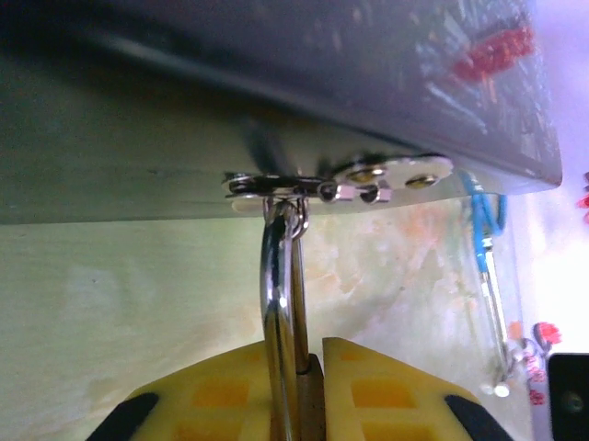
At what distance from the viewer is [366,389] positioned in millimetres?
69

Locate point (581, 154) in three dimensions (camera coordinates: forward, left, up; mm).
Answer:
(495, -397, 91)

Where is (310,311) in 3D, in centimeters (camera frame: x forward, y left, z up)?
(15.8, -0.7, -4.0)

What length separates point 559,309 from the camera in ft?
1.64

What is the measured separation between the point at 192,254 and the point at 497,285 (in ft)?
1.25

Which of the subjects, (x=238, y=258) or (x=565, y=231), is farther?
(x=565, y=231)

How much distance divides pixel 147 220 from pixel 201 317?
35 millimetres

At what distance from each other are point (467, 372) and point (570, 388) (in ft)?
0.49

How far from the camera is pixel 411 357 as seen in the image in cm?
22.5

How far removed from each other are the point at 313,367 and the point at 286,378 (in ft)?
0.04

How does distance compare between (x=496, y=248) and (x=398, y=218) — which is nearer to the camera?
(x=398, y=218)

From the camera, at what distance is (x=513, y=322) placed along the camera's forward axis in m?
0.44

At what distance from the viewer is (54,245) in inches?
3.46

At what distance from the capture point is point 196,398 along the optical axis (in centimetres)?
6.6

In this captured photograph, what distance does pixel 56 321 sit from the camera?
0.284 ft

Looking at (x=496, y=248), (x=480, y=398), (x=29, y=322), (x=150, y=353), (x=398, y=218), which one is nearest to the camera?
(x=29, y=322)

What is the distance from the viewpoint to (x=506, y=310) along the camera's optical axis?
1.382 ft

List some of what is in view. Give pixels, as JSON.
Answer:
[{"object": "hasp", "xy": [368, 179]}]
